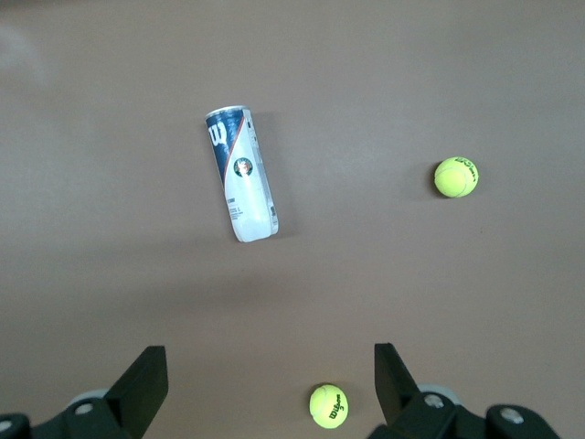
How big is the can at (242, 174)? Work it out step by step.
Physical size ~ 20.9 cm
Opposite edges: (225, 107), (259, 239)
Size in pixels = sqrt((259 - 225)**2 + (239 - 107)**2) = 136 px
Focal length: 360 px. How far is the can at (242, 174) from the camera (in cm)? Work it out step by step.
Distance = focal length * physical size / size in pixels = 360 * 20.9 / 136 = 55.3 cm
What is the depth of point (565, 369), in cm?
65.3
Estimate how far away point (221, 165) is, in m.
0.552
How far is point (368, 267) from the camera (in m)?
0.633
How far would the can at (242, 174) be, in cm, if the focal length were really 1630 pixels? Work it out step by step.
Distance = focal length * physical size / size in pixels = 1630 * 20.9 / 136 = 250.5 cm
